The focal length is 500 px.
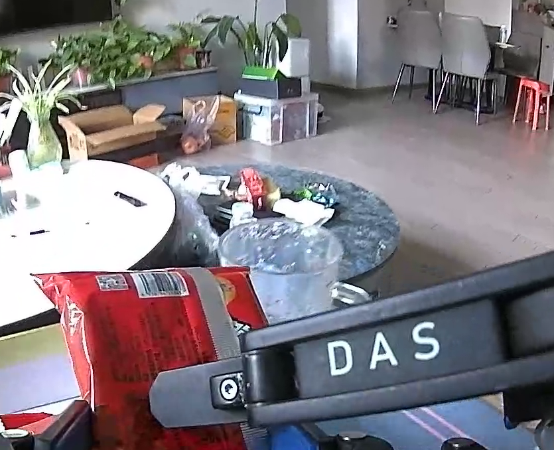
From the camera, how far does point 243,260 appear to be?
322 mm

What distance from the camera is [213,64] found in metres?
2.839

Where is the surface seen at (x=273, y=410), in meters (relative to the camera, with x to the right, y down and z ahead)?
(0.000, 0.038, 0.097)

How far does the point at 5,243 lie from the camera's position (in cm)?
75.2

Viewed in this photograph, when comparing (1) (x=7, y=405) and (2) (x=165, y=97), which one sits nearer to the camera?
(1) (x=7, y=405)

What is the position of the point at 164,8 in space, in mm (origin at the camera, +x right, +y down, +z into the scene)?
(-599, -1291, 2689)

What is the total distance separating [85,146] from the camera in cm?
200.3

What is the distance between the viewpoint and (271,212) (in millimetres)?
1039

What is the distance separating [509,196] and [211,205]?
1960 millimetres

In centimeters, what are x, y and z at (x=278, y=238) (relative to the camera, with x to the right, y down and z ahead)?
(0.1, 1.0, 35.8)

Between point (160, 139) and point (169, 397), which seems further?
point (160, 139)

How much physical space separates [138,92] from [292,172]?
145.6cm

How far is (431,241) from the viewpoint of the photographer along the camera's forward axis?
1879mm

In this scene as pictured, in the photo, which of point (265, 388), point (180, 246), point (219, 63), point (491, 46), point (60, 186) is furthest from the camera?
point (491, 46)

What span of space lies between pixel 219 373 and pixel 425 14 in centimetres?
431.1

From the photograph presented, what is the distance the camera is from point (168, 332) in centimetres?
14.9

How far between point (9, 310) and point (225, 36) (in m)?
2.613

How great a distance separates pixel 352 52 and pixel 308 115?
1.523 m

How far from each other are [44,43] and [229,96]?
1102mm

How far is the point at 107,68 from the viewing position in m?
2.337

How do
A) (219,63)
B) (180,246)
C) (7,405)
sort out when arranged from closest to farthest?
(7,405), (180,246), (219,63)

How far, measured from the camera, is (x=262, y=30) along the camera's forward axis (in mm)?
3079

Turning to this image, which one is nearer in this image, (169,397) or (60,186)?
(169,397)
